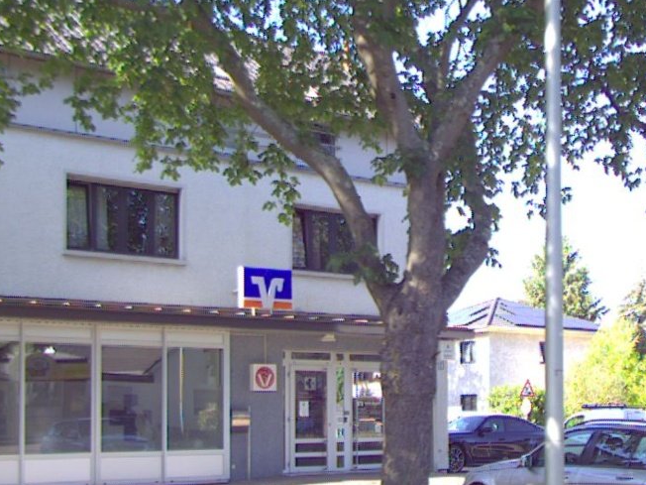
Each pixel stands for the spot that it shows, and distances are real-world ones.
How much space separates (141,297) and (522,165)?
27.7 ft

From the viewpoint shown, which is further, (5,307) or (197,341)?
(197,341)

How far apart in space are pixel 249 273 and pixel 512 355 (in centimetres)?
3553

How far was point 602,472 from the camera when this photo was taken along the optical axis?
976 centimetres

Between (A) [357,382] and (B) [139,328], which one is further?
(A) [357,382]

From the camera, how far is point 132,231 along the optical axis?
2247 cm

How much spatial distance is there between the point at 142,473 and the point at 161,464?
402 millimetres

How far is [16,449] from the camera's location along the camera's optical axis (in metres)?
16.3

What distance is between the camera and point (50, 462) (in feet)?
54.3

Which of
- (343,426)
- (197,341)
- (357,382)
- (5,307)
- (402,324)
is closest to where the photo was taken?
(402,324)

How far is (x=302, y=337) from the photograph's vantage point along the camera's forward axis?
1990 cm

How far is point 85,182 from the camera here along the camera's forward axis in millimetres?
18532

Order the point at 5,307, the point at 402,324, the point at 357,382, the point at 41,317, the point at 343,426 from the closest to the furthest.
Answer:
the point at 402,324
the point at 5,307
the point at 41,317
the point at 343,426
the point at 357,382

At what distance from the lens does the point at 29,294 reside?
56.2 feet

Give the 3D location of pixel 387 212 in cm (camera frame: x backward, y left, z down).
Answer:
(-2143, -142, -60)

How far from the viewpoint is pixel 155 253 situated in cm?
1846

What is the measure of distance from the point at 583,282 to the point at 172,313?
2505 inches

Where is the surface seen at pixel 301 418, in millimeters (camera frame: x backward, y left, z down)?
(-24073, 531, 4192)

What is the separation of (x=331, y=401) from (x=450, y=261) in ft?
38.7

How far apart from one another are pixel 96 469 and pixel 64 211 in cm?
460

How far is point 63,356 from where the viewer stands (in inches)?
1027

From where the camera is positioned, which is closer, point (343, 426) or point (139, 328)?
point (139, 328)

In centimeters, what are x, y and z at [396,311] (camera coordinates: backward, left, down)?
(-861, -65, 59)
